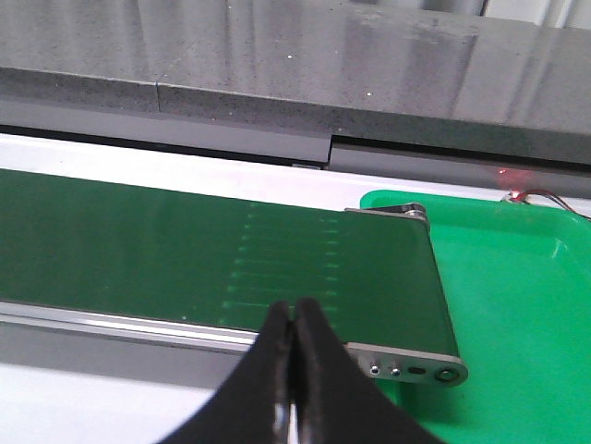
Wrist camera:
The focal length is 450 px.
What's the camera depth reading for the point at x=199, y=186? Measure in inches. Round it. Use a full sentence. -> The camera is separated from the point at x=199, y=186 by 22 in.
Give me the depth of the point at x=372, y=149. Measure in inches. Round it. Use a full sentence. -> From the viewpoint of this photo, the point at x=372, y=149 is 24 in away.
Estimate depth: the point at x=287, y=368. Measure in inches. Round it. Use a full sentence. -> The camera's distance to the point at x=287, y=368 comes out to 3 in.
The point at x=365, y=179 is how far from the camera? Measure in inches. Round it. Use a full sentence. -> The point at x=365, y=179 appears at a camera distance of 24 in.
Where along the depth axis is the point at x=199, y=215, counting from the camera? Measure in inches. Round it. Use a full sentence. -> Relative to the camera, the point at x=199, y=215 sits at a depth of 16 in.
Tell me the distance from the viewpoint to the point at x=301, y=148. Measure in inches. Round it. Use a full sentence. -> The point at x=301, y=148 is at a depth of 24 in.
